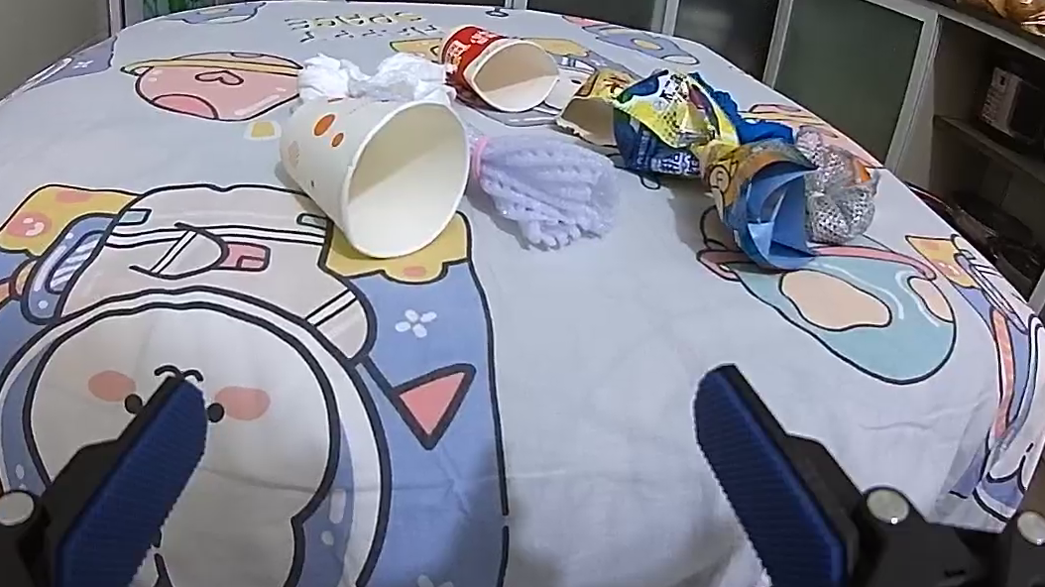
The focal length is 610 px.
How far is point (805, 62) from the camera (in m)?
1.584
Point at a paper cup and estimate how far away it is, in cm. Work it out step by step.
Location: (381, 167)
Opposite edges: (293, 178), (467, 178)
Span in the image = 467 − 293 = 174 px
Real span ≈ 8.7 cm
Depth = focal length × real span / span in the image = 610 × 8.7 / 174 = 30.5 cm
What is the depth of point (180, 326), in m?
0.227
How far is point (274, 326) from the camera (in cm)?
23.4
